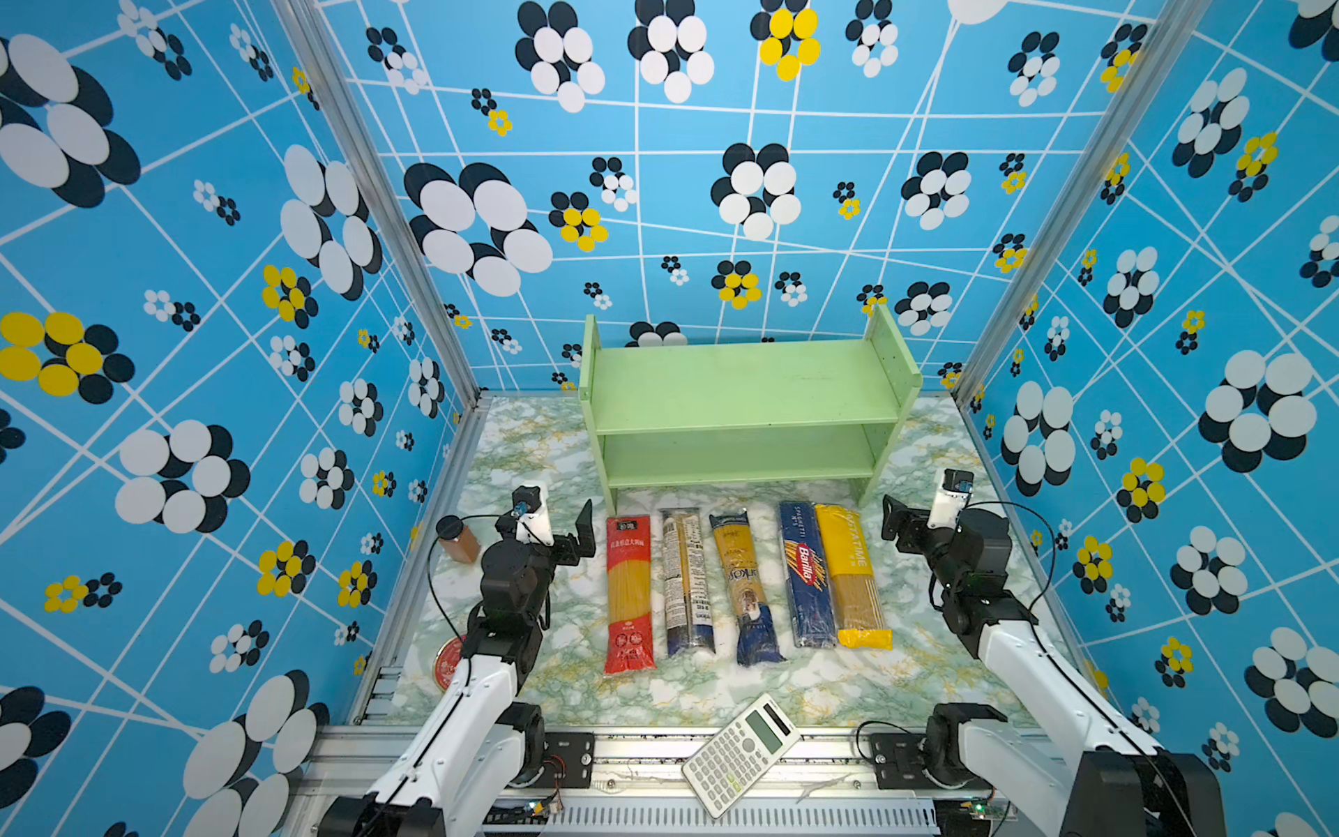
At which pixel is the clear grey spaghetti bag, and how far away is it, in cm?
(688, 606), 86.9 cm
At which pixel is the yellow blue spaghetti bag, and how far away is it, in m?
(756, 639), 0.826 m
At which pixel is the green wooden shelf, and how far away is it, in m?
(701, 420), 0.809 m
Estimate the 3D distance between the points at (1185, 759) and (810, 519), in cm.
59.9
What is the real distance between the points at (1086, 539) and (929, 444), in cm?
33.0
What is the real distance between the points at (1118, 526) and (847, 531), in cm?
41.3
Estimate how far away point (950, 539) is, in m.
0.68
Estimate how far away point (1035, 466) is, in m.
0.99
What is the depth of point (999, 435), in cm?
111.7
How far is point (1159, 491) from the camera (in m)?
0.75
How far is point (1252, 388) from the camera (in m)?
0.62
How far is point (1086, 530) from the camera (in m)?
0.90
